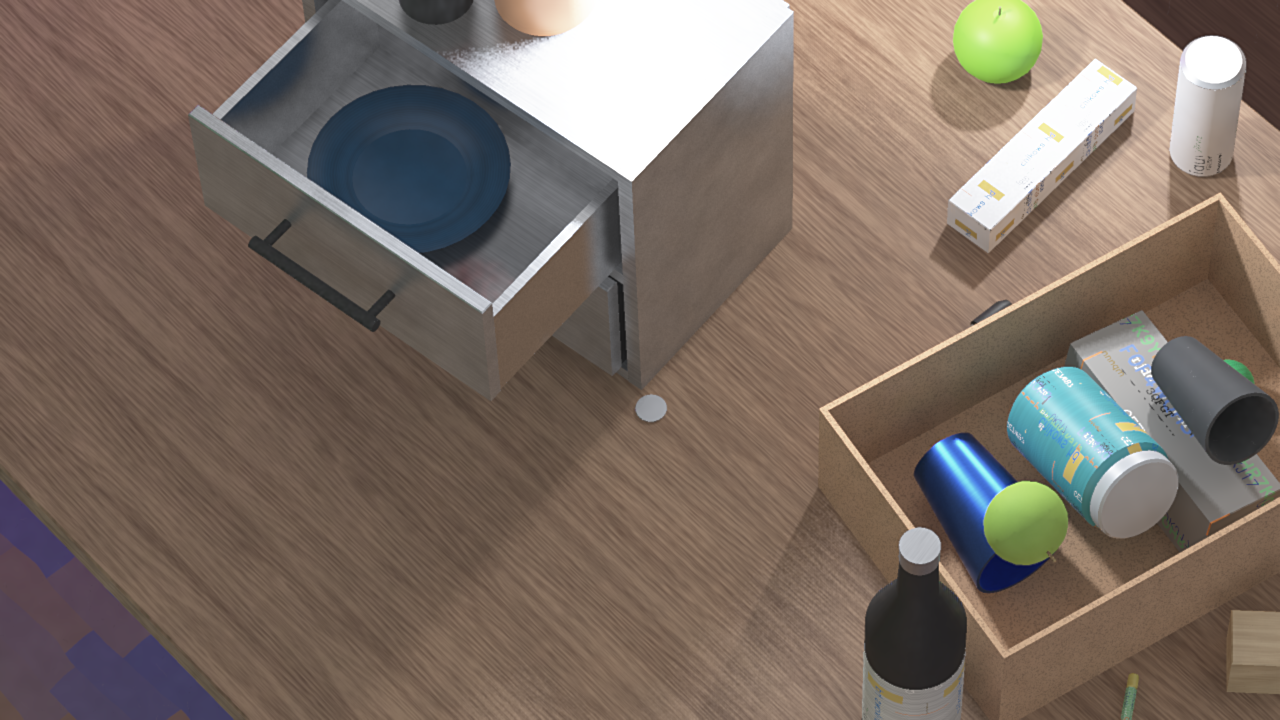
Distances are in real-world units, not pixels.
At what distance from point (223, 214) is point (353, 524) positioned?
10.60 inches

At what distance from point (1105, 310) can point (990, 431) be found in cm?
13.6

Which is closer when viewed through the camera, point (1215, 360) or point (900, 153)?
point (1215, 360)

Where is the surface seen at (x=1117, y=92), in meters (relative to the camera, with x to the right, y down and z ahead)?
(0.398, -0.223, 3.943)

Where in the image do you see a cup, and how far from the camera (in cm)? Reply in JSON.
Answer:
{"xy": [964, 503], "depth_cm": 369.5}

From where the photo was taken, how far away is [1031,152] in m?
3.914

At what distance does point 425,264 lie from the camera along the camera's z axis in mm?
3569

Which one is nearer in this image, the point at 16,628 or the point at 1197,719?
the point at 1197,719

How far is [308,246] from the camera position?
3.675 meters

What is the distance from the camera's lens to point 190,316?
3891 millimetres

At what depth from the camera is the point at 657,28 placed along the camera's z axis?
3659 millimetres

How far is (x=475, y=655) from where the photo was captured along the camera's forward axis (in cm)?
371.8

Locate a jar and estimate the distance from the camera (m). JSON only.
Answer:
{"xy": [1092, 452], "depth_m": 3.652}

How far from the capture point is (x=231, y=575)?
12.342 ft

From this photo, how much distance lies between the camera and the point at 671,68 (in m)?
3.639

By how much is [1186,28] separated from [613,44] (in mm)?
1044

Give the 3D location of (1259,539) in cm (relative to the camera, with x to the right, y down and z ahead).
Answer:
(48.0, 13.9, 366.6)

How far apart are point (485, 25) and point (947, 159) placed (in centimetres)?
48.4
